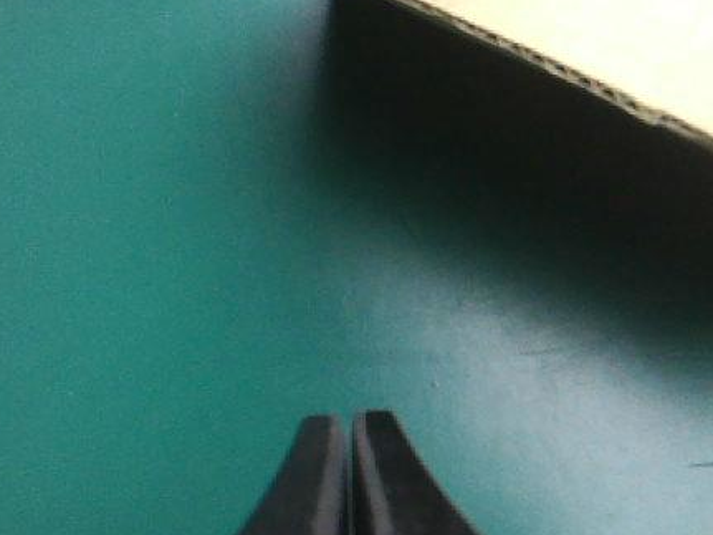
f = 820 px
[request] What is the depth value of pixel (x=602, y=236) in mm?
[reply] 212
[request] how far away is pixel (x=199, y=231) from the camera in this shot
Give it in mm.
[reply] 232
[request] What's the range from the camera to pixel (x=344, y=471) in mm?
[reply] 99
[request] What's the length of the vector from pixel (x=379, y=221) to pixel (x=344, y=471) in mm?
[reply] 130
